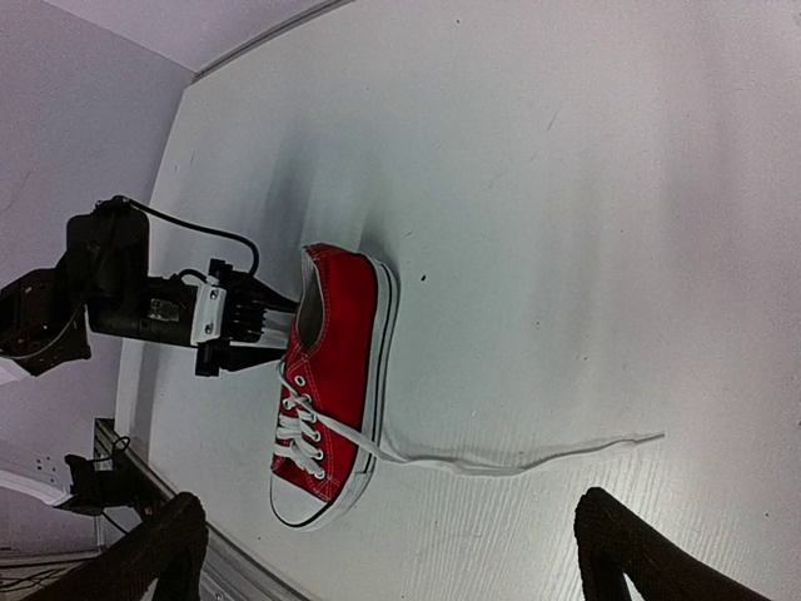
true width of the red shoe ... 81 millimetres
